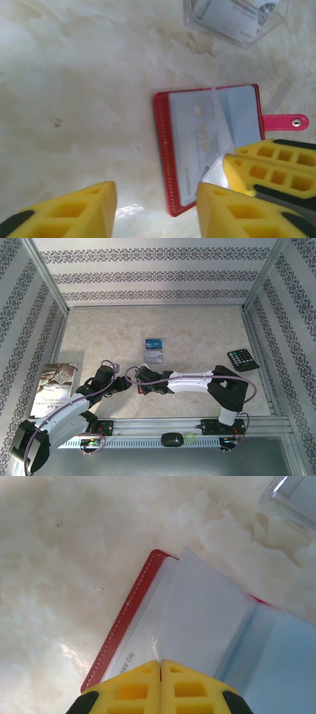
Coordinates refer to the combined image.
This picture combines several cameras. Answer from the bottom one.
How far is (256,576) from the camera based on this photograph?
12.7 cm

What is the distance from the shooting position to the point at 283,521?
0.129 meters

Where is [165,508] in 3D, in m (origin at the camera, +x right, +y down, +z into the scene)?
(0.005, -0.062, 0.136)

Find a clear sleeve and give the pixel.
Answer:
(207, 609)

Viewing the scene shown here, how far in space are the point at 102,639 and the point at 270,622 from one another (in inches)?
4.28

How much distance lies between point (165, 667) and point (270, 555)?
0.102 metres

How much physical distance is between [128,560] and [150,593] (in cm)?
2.8

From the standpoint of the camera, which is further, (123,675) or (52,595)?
(52,595)

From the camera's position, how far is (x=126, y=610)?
13.0 cm

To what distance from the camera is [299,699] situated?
11.5 cm

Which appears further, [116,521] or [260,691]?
[116,521]

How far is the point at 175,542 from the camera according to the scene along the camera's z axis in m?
0.133

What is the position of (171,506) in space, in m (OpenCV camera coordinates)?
(0.009, -0.064, 0.136)

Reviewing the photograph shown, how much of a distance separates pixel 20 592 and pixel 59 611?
0.107ft

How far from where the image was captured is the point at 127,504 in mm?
139

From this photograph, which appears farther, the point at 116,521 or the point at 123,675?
the point at 116,521

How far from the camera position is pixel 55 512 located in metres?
0.142

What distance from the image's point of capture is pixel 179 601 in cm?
12.7
